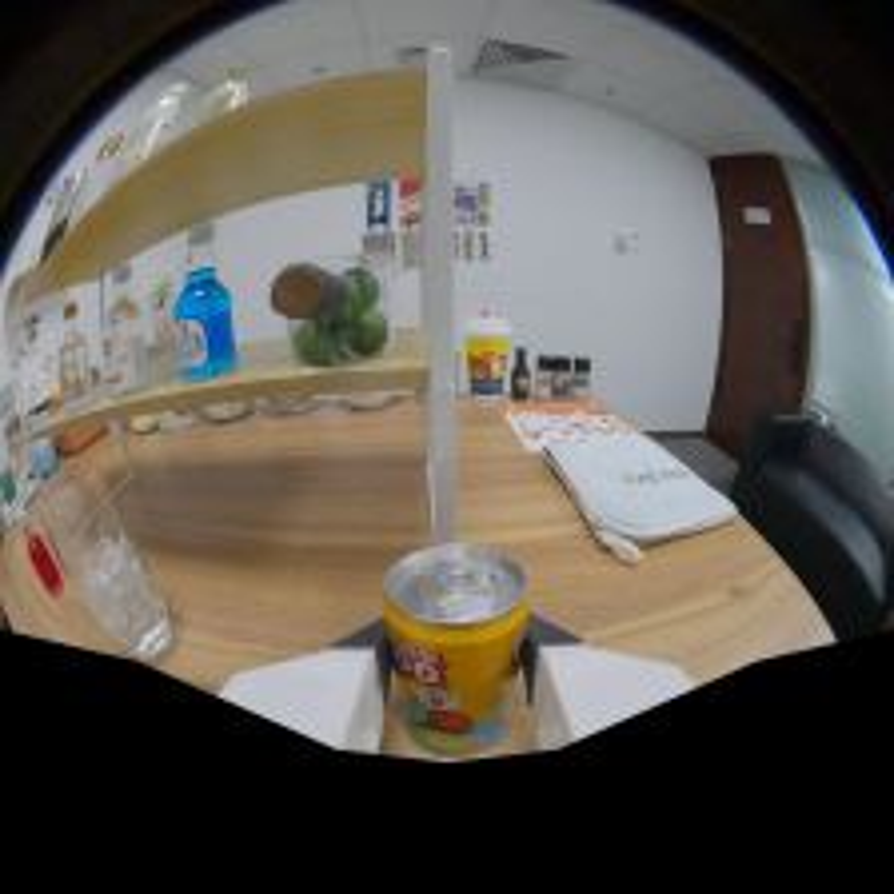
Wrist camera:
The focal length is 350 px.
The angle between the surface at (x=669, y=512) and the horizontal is 2 degrees.
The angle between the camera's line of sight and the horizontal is 25 degrees.
